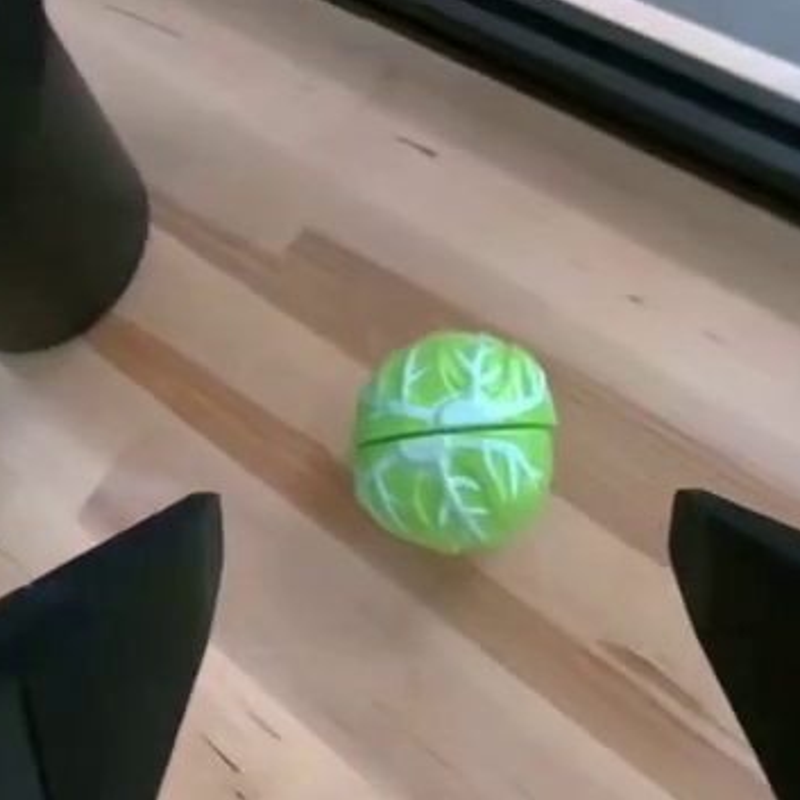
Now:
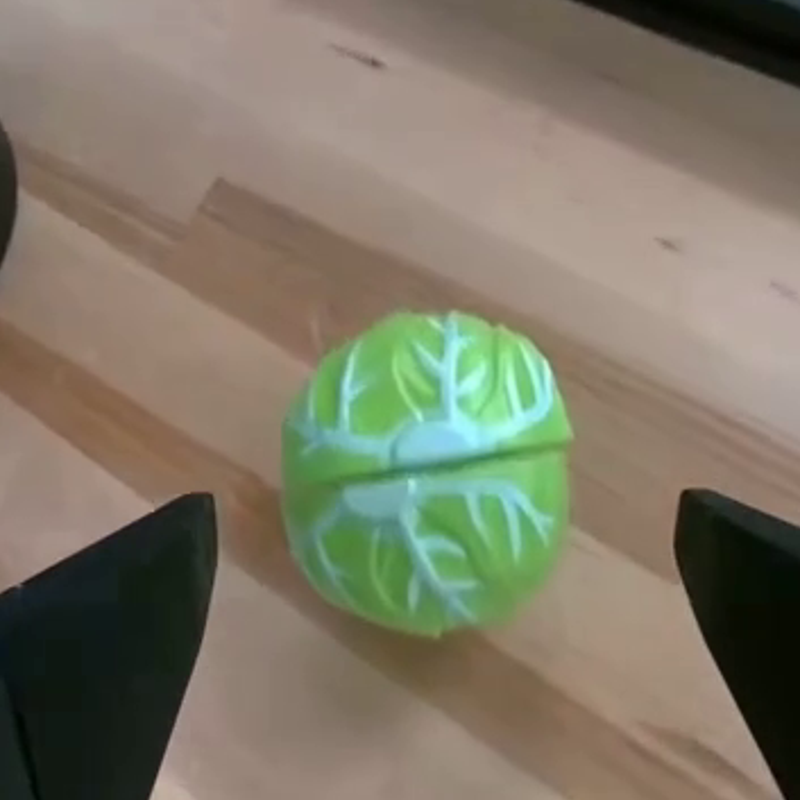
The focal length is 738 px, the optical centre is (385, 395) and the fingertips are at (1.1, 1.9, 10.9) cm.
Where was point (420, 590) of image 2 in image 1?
[448, 513]
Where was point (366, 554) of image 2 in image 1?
[412, 486]
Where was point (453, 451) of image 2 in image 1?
[476, 419]
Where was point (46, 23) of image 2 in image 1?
[182, 103]
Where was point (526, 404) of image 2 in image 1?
[526, 394]
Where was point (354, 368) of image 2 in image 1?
[413, 361]
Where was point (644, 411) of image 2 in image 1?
[610, 415]
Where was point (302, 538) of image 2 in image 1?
[365, 476]
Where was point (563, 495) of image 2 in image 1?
[548, 460]
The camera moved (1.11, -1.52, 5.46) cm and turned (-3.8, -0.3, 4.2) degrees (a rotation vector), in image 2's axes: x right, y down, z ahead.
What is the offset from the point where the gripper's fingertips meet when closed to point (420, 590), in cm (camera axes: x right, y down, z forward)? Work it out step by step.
Match in image 1: (448, 513)
Lens distortion: small
Without the rotation = (448, 513) rotated by (3.8, 0.3, -4.2) degrees = (458, 458)
Parallax in y = 458 - 590 = -132 px
Pixels from centre = 458 - 395 = 63 px
Depth = (focal length × move down - pixels from centre × move ahead) / parallax = (738 × (-1.52) - 63 × 5.46) / (-132) = (-1121.76 - 343.98) / (-132) = -1465.74 / (-132) = 11.1 cm
Right of the camera = (x - centre x) × depth / focal length = (420 - 385) × 11.1 / 738 = 0.5 cm
Down from the camera = (y - centre y) × depth / focal length = (590 - 395) × 11.1 / 738 = 2.9 cm
From the fingertips = (right, down, depth) - fingertips = (0.5, 2.9, 11.1) - (1.1, 1.9, 10.9) = (-0.6, 1.0, 0.2) cm
Is that point where the fingertips would close? maybe
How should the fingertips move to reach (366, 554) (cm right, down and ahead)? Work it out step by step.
Match in image 1: (412, 486)
Lens distortion: small
Without the rotation = (412, 486) rotated by (3.8, 0.3, -4.2) degrees = (420, 434)
Parallax in y = 434 - 554 = -120 px
Pixels from centre = 434 - 395 = 39 px
Depth = (focal length × move down - pixels from centre × move ahead) / parallax = (738 × (-1.52) - 39 × 5.46) / (-120) = (-1121.76 - 212.94) / (-120) = -1334.7 / (-120) = 11.1 cm
Right of the camera = (x - centre x) × depth / focal length = (366 - 385) × 11.1 / 738 = -0.3 cm
Down from the camera = (y - centre y) × depth / focal length = (554 - 395) × 11.1 / 738 = 2.4 cm
From the fingertips = (right, down, depth) - fingertips = (-0.3, 2.4, 11.1) - (1.1, 1.9, 10.9) = (-1.4, 0.5, 0.2) cm
Is that point where the fingertips would close? yes
